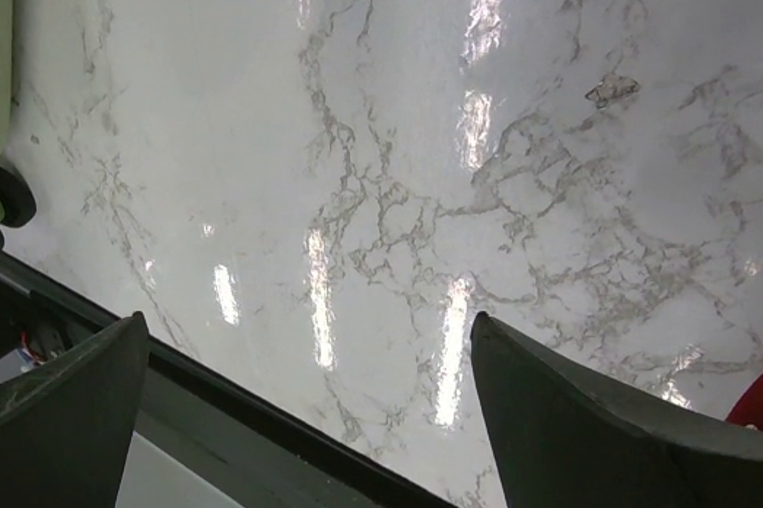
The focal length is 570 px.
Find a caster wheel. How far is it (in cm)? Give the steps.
Pixel: (18, 202)
Endpoints: (2, 169), (22, 225)
Size in pixels = sqrt((22 - 2)**2 + (225 - 169)**2) = 59 px
Real size ~ 4.4 cm
Depth = focal length * real size / size in pixels = 570 * 4.4 / 59 = 42.5 cm
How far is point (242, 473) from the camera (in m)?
0.434
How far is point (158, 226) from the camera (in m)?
0.331
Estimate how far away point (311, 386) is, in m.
0.322
